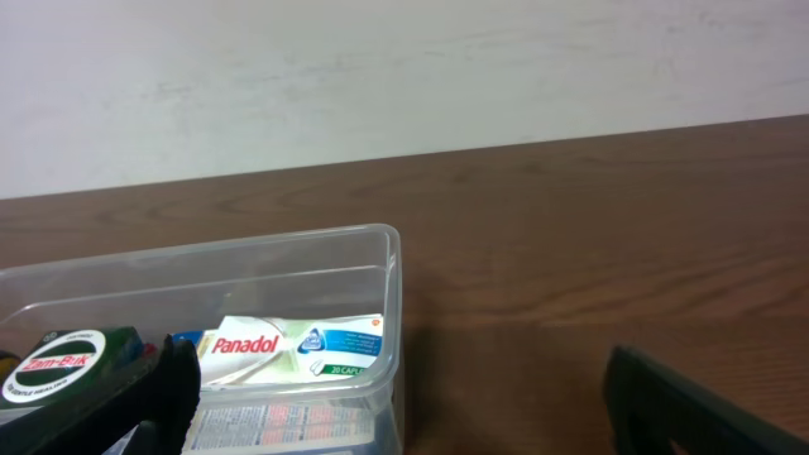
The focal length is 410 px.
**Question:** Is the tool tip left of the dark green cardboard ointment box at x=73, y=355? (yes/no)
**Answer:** No

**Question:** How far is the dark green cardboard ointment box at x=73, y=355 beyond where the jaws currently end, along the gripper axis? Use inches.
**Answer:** 5.2 in

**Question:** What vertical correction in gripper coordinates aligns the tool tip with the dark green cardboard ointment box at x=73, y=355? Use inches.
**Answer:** Down: 4.5 in

